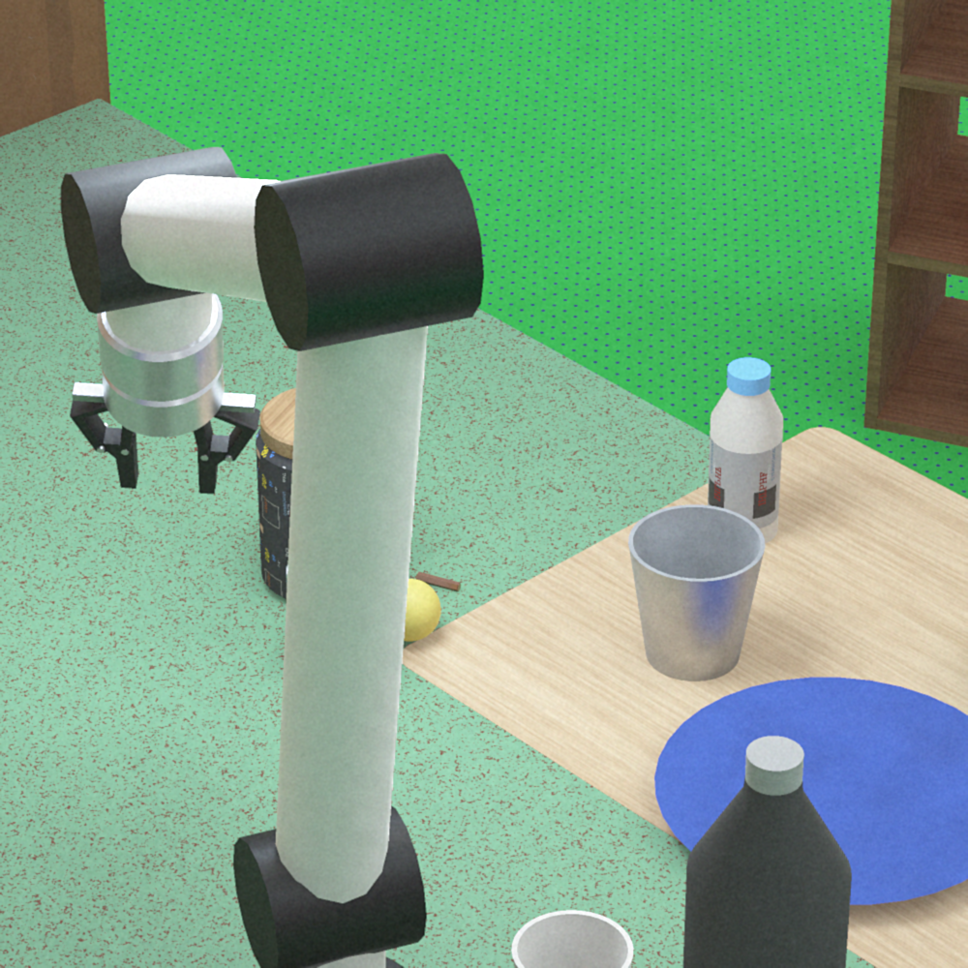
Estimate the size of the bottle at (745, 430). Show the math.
Physical size ≈ 11.4 cm
Endpoints: (742, 515), (749, 358)
Size in pixels = √((749 - 742)² + (515 - 358)²) = 157 px
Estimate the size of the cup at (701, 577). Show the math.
Physical size ≈ 11.8 cm
Endpoints: (690, 504), (717, 676)
Size in pixels = √((717 - 690)² + (676 - 504)²) = 174 px
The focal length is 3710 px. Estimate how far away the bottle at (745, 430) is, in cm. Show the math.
Distance from the camera = focal length × physical size / size in pixels = 3710 × 11.4 / 157 = 269.4 cm
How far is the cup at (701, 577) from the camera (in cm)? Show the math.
Distance from the camera = focal length × physical size / size in pixels = 3710 × 11.8 / 174 = 251.6 cm
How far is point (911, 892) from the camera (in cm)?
230.1
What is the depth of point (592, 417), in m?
2.790
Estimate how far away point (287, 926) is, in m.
2.091
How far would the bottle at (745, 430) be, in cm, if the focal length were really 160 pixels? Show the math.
Distance from the camera = focal length × physical size / size in pixels = 160 × 11.4 / 157 = 11.6 cm
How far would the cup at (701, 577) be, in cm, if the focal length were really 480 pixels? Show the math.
Distance from the camera = focal length × physical size / size in pixels = 480 × 11.8 / 174 = 32.6 cm
